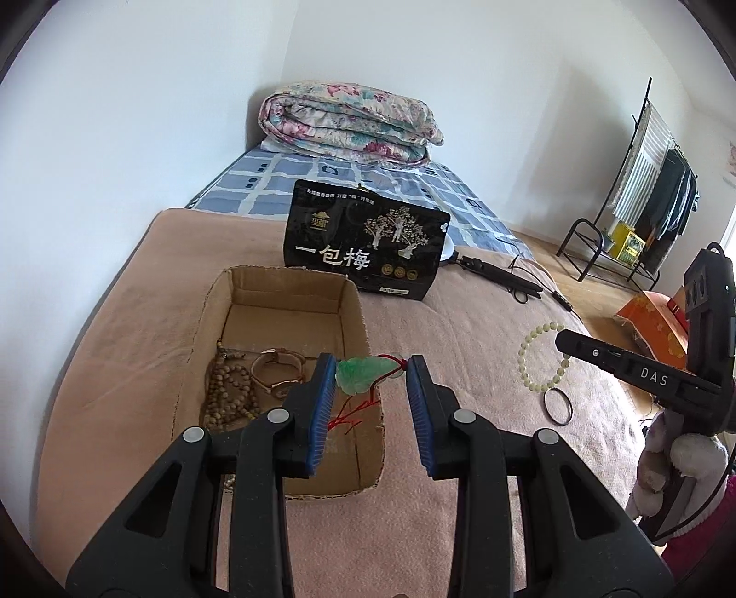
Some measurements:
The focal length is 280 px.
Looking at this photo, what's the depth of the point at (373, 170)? The depth is 104.4 cm.
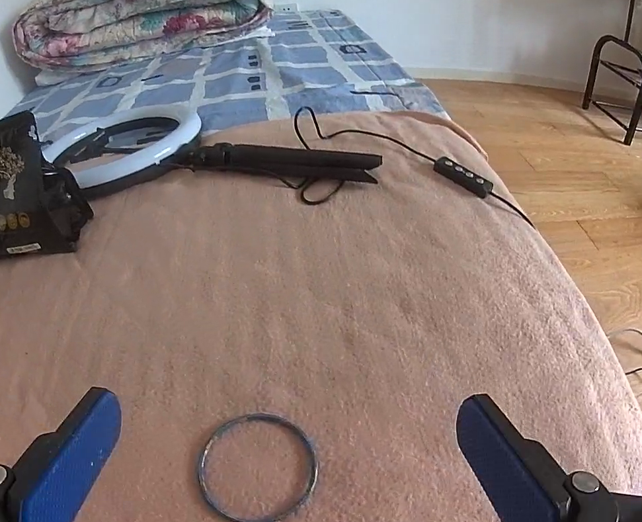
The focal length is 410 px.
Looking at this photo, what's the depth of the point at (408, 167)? The depth is 44.2 cm.
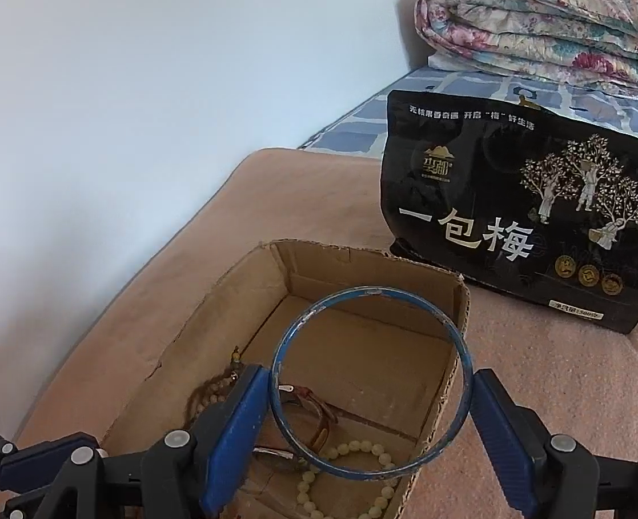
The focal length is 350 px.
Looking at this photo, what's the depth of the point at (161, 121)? The depth is 40.0 cm.
